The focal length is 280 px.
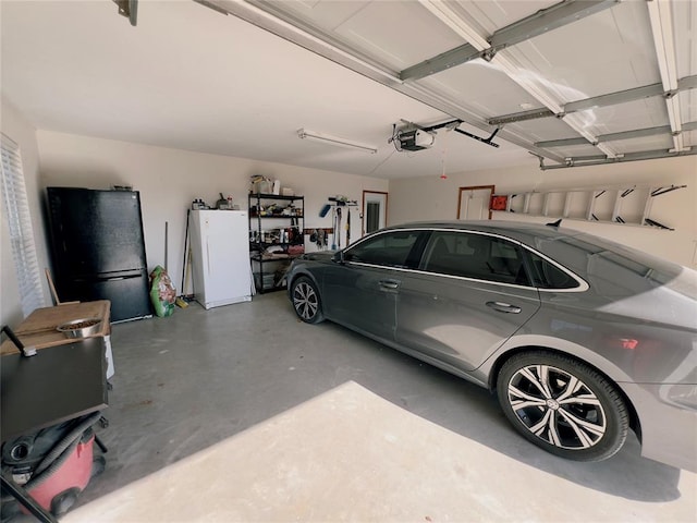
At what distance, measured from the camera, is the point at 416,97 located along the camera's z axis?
203cm

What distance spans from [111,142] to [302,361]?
381cm

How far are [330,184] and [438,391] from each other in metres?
4.94

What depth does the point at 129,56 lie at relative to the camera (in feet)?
5.46

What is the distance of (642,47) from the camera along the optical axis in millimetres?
1412

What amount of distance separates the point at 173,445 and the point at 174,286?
10.5 ft

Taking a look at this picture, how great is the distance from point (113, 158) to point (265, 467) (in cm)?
425

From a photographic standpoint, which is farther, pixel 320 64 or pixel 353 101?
pixel 353 101

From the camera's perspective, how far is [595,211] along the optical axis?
14.1 feet

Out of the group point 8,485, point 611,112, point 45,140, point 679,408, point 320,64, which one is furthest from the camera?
point 45,140

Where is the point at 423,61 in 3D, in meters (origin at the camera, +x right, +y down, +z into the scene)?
(0.44, -1.19, 1.64)

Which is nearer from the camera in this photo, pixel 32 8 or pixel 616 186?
pixel 32 8

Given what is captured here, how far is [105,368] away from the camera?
1.33 m

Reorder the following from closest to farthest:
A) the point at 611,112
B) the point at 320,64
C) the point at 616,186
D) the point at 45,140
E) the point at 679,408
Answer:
the point at 679,408
the point at 320,64
the point at 611,112
the point at 45,140
the point at 616,186

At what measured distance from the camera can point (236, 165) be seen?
4.71m

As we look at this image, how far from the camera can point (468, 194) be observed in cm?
580

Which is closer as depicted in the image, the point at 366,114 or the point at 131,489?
the point at 131,489

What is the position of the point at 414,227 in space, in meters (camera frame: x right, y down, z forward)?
(0.59, -0.31, 2.46)

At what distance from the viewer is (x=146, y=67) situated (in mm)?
1784

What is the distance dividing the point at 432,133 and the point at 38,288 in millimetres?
4214

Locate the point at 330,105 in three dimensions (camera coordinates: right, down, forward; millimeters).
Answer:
(-157, -1364, 2404)

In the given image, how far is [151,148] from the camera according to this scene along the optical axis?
3926 millimetres

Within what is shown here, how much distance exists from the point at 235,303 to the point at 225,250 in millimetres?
856
